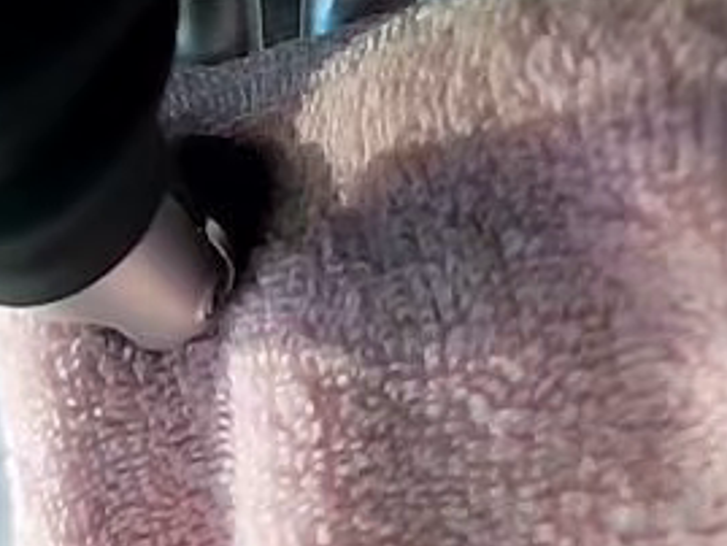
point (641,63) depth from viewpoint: 97 millimeters.
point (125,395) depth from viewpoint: 96 millimeters.
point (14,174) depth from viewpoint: 61 millimeters.
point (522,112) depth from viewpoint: 94 millimeters.
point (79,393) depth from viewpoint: 96 millimeters.
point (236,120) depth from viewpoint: 95 millimeters.
